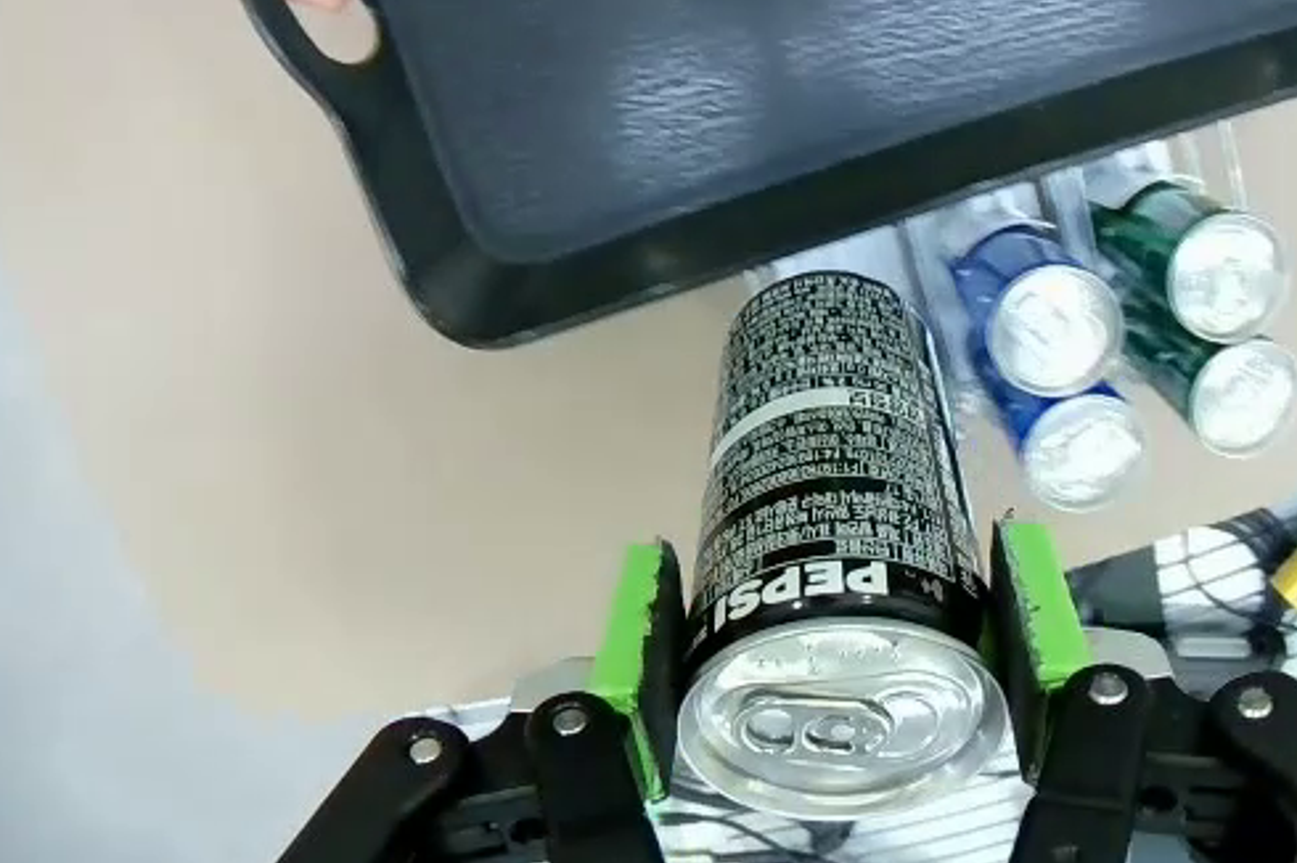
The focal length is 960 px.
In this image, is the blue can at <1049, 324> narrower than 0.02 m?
no
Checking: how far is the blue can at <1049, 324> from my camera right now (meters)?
0.35 m
